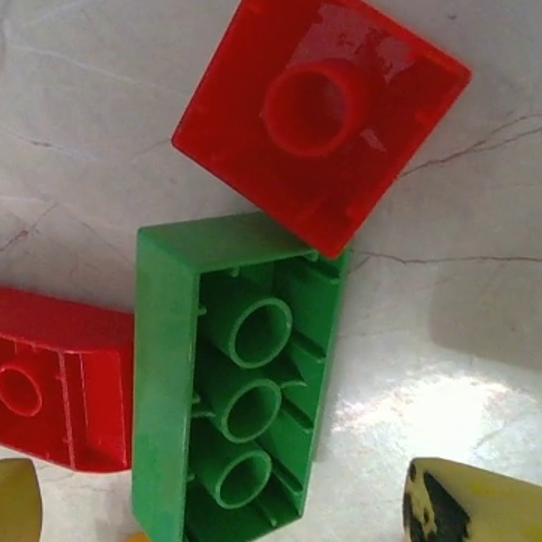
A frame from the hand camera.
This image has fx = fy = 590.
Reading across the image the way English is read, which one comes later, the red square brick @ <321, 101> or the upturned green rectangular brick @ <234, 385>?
The red square brick.
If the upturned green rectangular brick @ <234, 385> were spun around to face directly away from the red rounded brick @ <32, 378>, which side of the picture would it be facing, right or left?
Right.
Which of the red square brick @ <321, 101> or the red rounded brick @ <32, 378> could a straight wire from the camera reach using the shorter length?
The red square brick.
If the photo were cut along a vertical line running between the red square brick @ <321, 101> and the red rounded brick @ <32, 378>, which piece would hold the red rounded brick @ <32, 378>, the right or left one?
Left.
